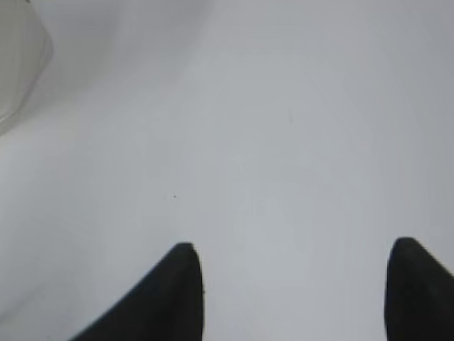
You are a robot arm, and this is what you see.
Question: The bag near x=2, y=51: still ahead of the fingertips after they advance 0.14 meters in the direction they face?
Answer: Yes

